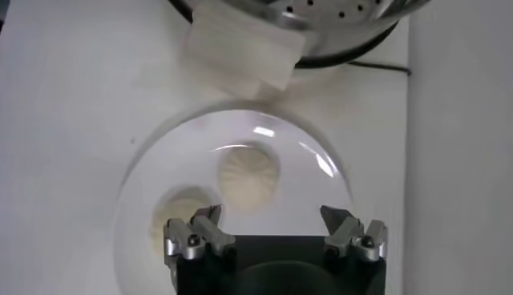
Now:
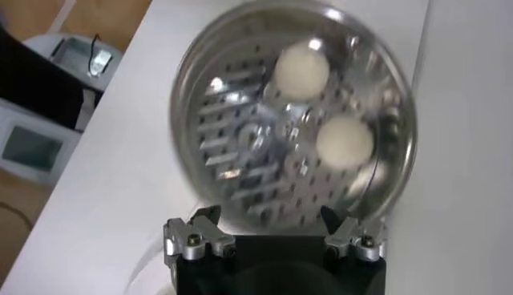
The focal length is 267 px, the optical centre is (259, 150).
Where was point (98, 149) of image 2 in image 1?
[35, 39]
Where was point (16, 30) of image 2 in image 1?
out of view
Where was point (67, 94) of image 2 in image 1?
out of view
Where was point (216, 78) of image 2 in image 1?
out of view
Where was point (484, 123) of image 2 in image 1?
out of view
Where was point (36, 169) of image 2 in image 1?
out of view
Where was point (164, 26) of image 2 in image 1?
out of view
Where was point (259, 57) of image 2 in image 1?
out of view
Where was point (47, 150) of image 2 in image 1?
out of view
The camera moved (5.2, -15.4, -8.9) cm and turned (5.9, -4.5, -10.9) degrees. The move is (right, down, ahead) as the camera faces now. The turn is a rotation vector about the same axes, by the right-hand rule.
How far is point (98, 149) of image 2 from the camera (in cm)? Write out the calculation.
Same point in image 1: (35, 39)
Lens distortion: small
Corrected for the turn = (35, 39) rotated by (-5.9, 4.5, 10.9) degrees = (96, 41)
Parallax in y = 41 - 149 = -108 px
Pixels from centre = 41 - 150 = -109 px
Depth = (focal length * move down - pixels from centre * move ahead) / parallax = (267 * (-15.4) - (-109) * (-8.9)) / (-108) = (-4111.8 - 970.1) / (-108) = -5081.9 / (-108) = 47.1 cm
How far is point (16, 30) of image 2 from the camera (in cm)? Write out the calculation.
Same point in image 1: out of view, so can't triangulate
Depth: about 122.6 cm
